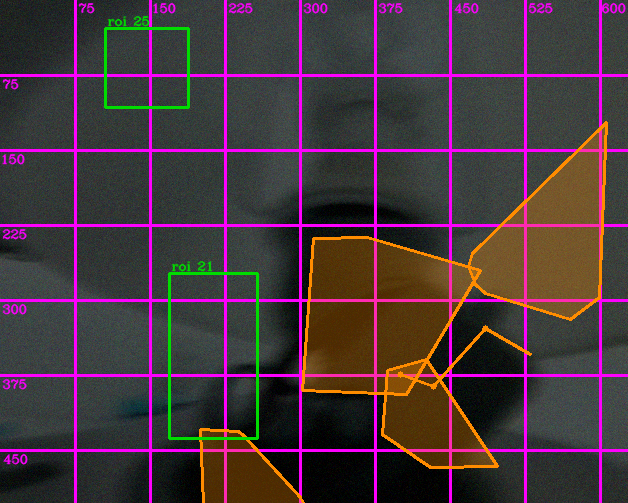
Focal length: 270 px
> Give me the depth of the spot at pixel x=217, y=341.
Estimated at 675 millimetres.
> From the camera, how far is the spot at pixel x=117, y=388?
432 millimetres or so.
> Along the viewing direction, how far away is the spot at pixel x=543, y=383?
362 millimetres, roughly.
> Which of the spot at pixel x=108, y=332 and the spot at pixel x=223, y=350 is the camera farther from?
The spot at pixel x=223, y=350 is further away.
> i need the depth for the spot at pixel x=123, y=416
431 millimetres or so.
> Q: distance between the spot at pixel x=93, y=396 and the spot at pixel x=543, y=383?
Somewhere around 837 millimetres.
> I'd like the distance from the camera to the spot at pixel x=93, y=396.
It's 388 millimetres away.
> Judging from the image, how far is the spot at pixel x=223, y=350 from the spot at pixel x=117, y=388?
approx 292 millimetres
